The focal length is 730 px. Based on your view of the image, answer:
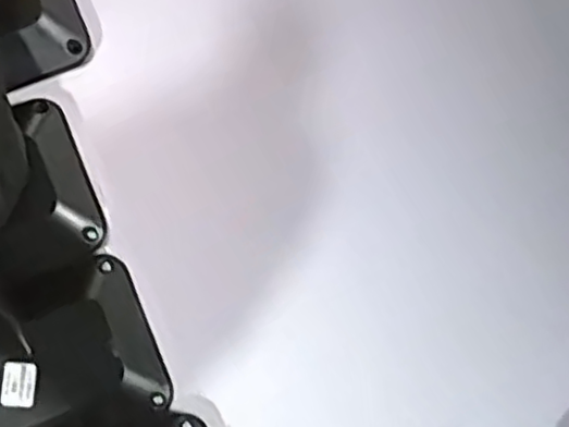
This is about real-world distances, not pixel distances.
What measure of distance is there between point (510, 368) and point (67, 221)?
253 millimetres

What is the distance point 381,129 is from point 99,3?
0.19 meters

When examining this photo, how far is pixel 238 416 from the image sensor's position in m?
0.39

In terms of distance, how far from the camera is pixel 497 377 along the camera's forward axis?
1.320 feet

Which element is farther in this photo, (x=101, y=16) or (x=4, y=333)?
(x=101, y=16)

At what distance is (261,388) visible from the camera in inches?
15.50

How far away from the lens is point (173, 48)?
0.45m

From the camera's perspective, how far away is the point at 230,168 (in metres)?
0.44

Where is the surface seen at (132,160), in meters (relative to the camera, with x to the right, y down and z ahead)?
(-0.088, -0.030, 0.419)

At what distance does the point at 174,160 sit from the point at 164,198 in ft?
0.08

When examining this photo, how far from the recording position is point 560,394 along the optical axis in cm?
39.7

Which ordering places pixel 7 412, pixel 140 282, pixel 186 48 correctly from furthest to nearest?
pixel 186 48 → pixel 140 282 → pixel 7 412

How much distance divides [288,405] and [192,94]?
0.636 feet

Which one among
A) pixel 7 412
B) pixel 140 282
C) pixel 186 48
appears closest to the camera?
pixel 7 412

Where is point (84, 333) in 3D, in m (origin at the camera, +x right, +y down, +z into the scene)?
(-0.101, 0.061, 0.365)

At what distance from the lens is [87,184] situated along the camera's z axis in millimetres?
394

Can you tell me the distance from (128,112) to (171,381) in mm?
157

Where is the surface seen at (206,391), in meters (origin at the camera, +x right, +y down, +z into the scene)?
(-0.042, 0.095, 0.387)

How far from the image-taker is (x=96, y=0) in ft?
1.40

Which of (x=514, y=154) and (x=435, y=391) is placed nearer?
(x=435, y=391)

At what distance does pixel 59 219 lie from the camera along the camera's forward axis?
381mm

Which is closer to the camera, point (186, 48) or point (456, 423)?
point (456, 423)

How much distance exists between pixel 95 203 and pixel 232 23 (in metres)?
0.15
